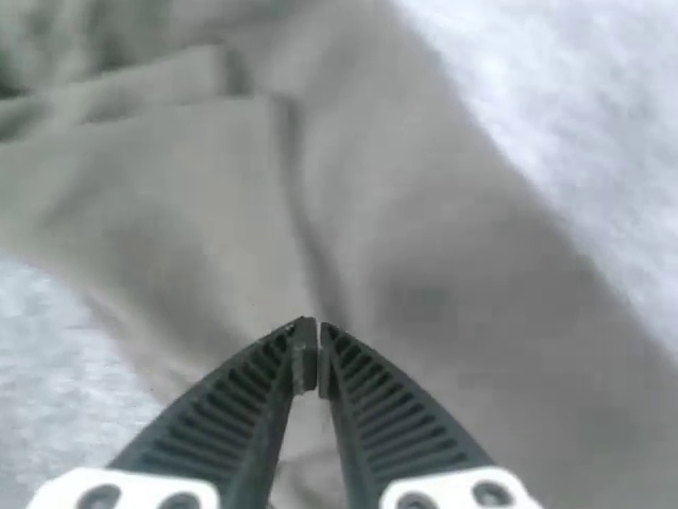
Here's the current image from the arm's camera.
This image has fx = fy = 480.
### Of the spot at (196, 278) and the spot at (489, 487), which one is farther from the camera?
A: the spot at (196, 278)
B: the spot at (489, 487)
A

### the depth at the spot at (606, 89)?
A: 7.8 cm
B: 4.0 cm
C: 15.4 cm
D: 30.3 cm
C

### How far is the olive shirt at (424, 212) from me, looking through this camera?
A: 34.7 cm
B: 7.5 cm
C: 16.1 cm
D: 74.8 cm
C

